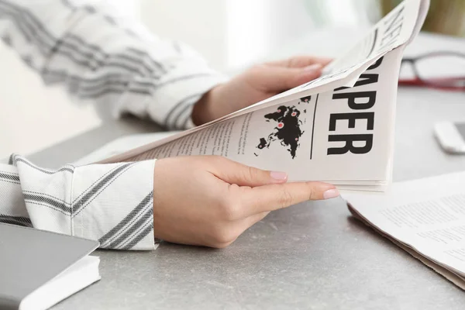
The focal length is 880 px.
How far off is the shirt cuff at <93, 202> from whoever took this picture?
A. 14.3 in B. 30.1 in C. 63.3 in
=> B
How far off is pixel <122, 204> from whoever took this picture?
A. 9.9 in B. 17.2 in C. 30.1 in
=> C
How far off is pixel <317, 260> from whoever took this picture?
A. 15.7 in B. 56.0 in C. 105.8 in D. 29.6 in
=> D
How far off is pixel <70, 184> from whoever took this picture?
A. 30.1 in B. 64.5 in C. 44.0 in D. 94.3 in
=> A
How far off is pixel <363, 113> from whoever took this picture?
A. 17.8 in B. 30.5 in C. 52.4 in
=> B
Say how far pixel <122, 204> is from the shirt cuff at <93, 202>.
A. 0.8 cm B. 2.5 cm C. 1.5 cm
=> B
